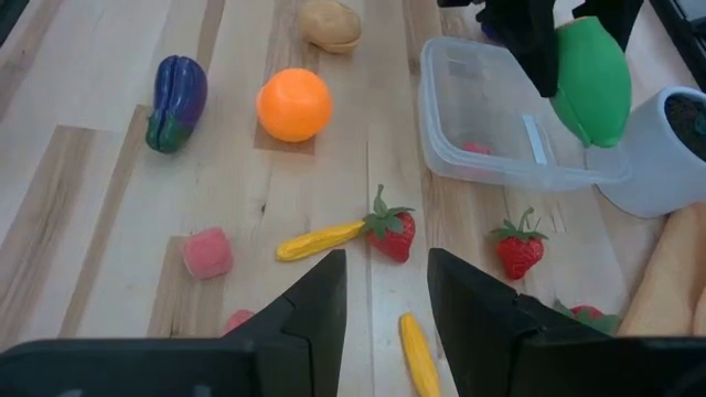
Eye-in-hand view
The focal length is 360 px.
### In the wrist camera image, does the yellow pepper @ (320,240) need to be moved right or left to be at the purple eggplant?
Left

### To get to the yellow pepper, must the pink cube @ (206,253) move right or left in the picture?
Right

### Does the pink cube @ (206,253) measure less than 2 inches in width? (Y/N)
Y

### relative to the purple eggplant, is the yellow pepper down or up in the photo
Down

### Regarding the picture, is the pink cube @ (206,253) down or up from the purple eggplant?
Down

